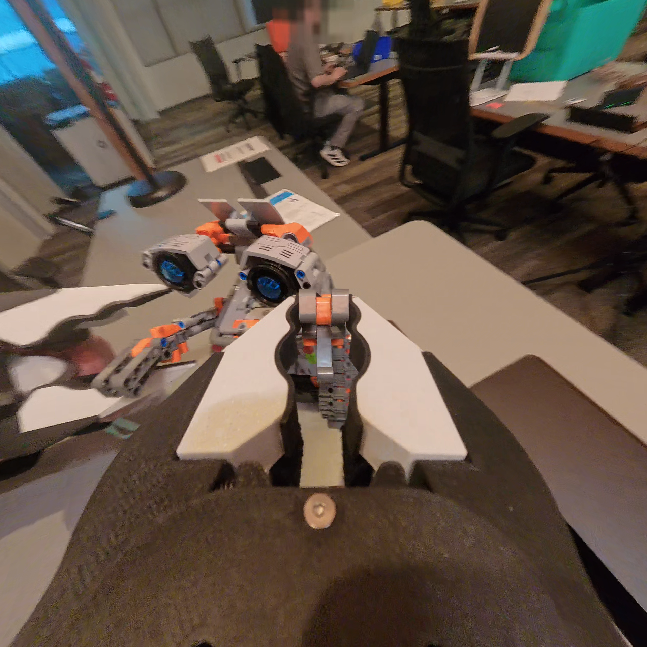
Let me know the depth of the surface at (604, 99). Roughly 43.9 in from the viewpoint.
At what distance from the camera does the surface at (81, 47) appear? Looks like 95.3 in.
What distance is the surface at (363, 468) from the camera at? About 9.3 in from the camera.
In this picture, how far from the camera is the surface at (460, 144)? Approximately 46.8 in.
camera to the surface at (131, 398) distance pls Approximately 7.2 in.
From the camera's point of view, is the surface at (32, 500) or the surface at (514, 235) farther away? The surface at (514, 235) is further.
